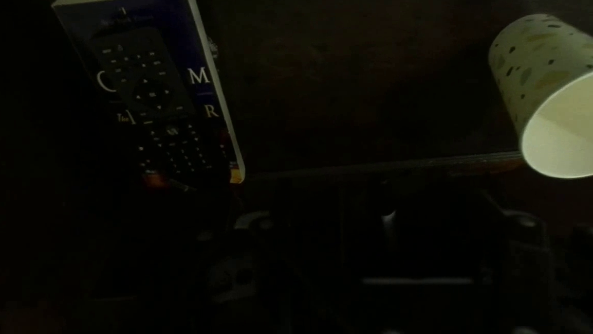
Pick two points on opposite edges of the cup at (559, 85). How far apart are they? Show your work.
Real size: about 11.6 cm
Edges: (559, 19), (559, 177)
Apparent size = 177 - 19 = 158 px
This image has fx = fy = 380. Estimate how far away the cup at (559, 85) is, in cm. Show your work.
Depth = focal length * real size / apparent size = 380 * 11.6 / 158 = 27.9 cm
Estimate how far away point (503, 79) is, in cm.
28.3
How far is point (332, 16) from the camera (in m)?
0.305
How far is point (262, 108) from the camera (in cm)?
36.5
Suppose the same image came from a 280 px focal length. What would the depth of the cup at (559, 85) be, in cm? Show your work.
Depth = focal length * real size / apparent size = 280 * 11.6 / 158 = 20.6 cm
